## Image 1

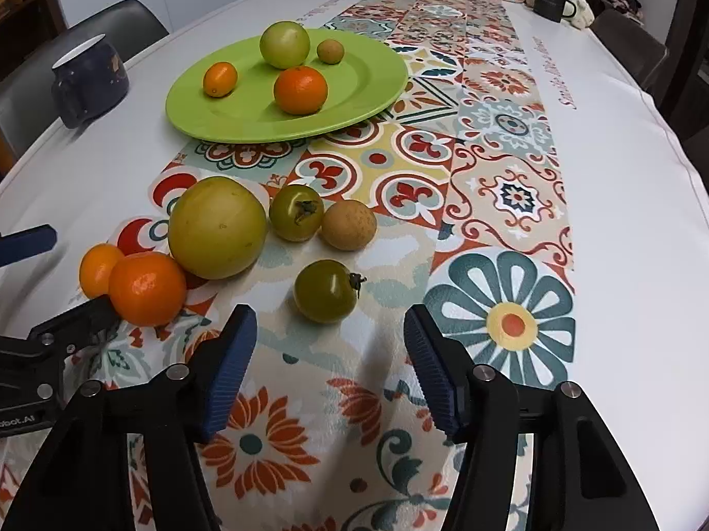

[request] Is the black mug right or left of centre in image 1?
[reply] left
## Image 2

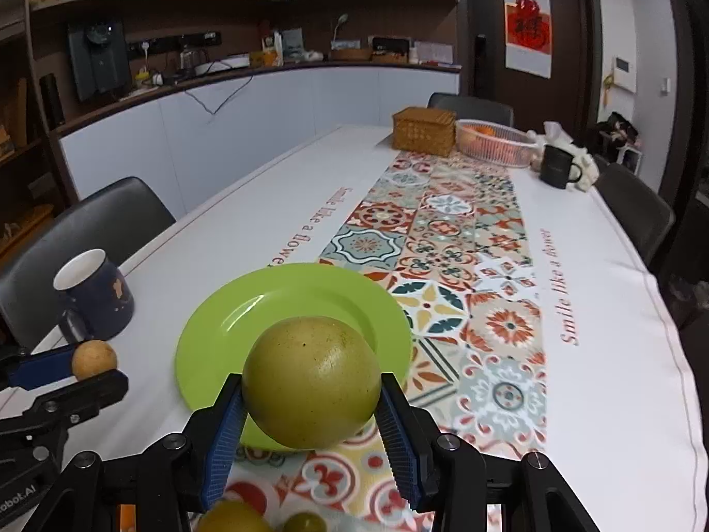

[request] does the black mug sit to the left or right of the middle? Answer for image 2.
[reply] left
